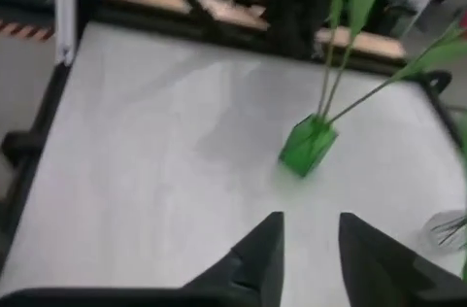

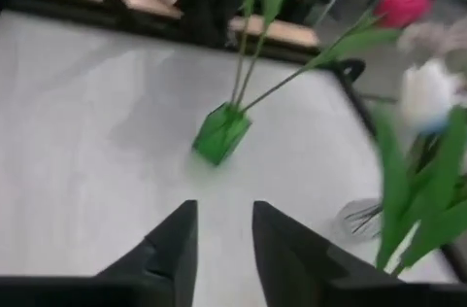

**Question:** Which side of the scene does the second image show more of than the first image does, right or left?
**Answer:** right

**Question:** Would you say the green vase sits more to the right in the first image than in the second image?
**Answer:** yes

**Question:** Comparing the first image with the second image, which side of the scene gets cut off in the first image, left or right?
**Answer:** right

